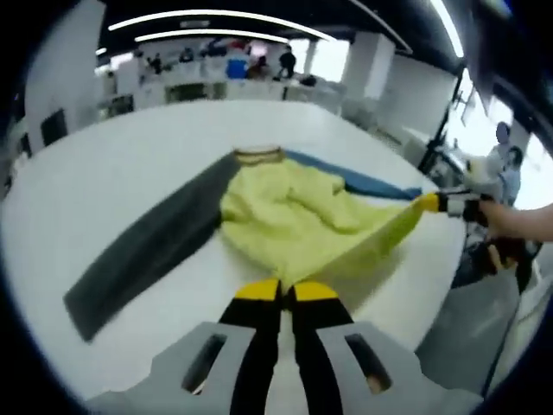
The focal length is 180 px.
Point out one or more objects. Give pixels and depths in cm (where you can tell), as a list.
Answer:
- white table (104,164)
- dark grey sleeve (143,264): 18.0 cm
- garment (294,225): 26.9 cm

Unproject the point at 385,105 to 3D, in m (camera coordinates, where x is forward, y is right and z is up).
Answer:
(3.848, 2.714, 2.582)

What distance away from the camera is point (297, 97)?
2.331m

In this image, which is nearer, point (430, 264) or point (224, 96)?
point (430, 264)

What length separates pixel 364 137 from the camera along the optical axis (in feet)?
2.644

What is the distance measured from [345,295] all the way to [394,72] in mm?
5486

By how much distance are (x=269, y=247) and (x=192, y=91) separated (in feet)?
10.534

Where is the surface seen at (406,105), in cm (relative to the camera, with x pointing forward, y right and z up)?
(338.0, 308.6, 244.0)

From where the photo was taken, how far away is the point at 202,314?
0.540 ft

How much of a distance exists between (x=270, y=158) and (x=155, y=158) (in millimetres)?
287

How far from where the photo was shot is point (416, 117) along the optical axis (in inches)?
128.48

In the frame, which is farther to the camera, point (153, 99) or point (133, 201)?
point (153, 99)

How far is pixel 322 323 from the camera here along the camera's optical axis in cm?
6.6

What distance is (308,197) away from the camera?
1.059 ft

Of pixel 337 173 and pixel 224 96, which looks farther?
pixel 224 96

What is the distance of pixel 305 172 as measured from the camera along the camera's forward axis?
379 mm

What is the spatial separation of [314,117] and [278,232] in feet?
2.600

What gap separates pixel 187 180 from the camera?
0.325 m
